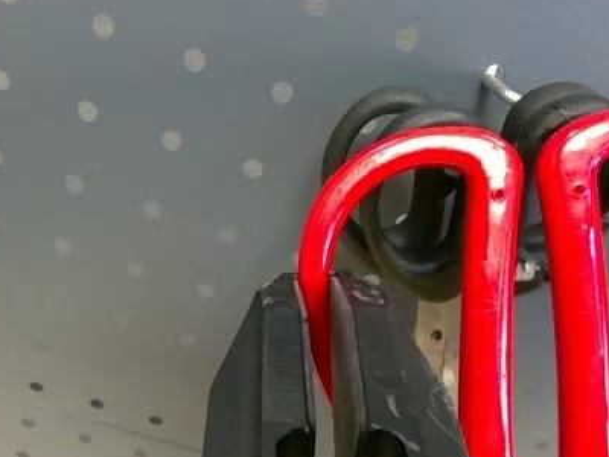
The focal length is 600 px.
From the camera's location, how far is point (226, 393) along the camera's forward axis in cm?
8.4

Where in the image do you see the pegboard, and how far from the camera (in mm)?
[61, 139], 167 mm

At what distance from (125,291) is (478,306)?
0.13 m

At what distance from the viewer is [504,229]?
0.352 feet

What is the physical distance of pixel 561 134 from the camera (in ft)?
0.35

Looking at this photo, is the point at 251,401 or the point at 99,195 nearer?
the point at 251,401

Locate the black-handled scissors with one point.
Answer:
[404,185]

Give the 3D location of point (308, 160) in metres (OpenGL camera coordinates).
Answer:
(0.001, 0.019, -0.172)

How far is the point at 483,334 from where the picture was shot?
107 millimetres

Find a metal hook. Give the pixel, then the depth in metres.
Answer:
[498,83], 0.155 metres

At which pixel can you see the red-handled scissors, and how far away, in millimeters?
[489, 337], 107 millimeters

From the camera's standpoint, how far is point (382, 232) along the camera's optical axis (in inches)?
5.38

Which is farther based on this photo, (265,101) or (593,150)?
(265,101)

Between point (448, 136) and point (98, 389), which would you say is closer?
point (448, 136)

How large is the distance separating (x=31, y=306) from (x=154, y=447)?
8.2 centimetres

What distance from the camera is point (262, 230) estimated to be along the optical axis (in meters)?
0.18

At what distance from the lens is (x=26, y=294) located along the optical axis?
198 millimetres

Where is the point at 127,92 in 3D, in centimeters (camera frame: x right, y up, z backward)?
(-4.8, 3.6, -16.0)

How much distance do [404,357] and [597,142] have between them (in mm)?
50

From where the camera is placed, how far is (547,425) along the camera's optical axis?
0.23 meters

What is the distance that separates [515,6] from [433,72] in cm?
2.4
